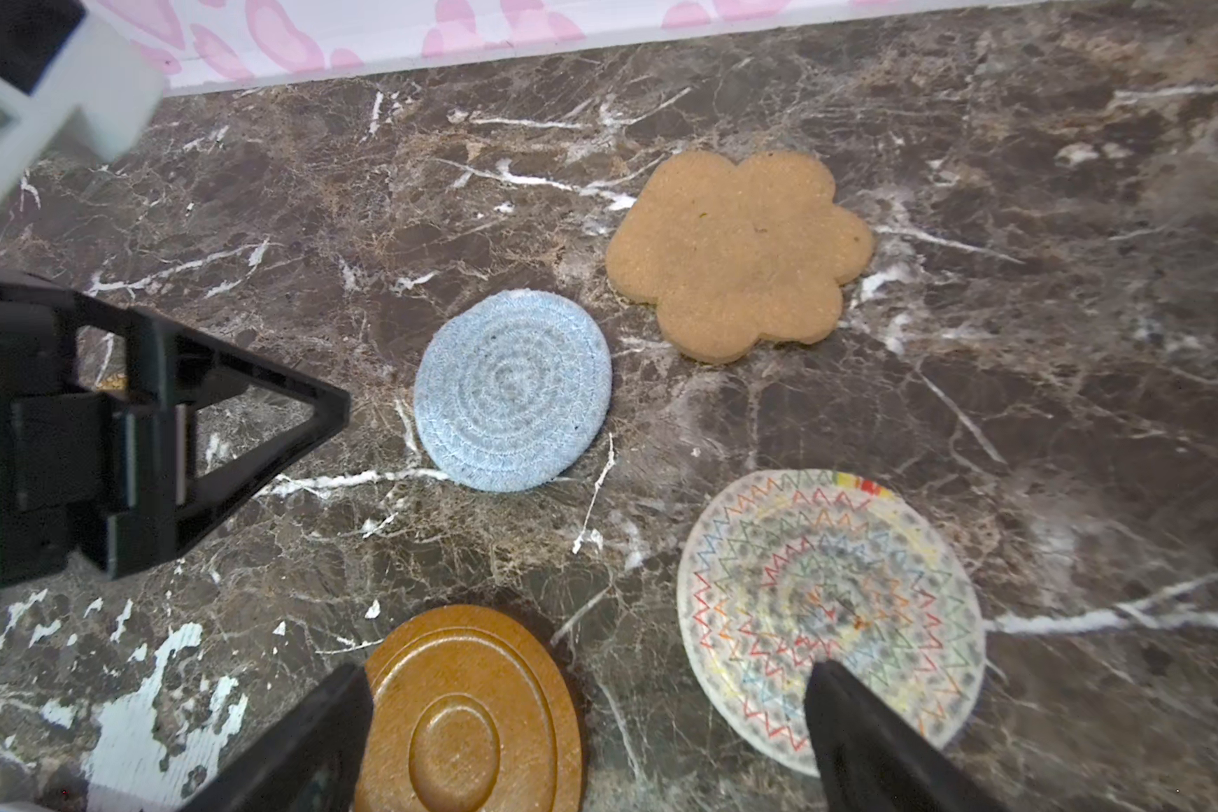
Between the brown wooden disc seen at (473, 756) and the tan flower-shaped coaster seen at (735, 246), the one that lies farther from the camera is the tan flower-shaped coaster.
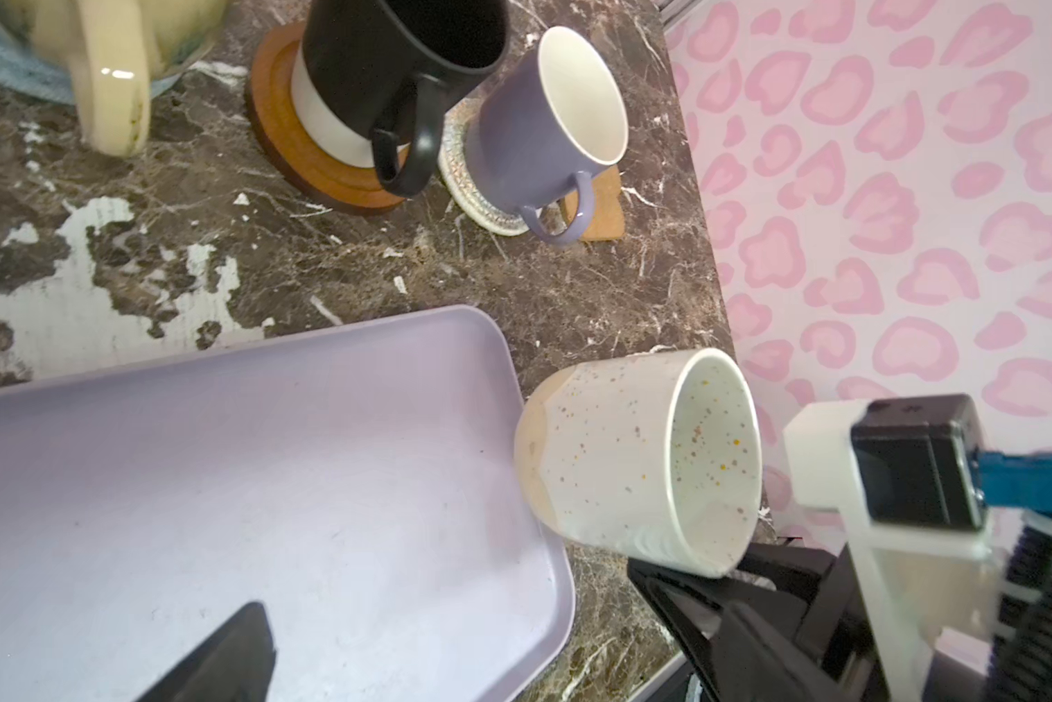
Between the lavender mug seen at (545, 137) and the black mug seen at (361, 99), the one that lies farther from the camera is the lavender mug.
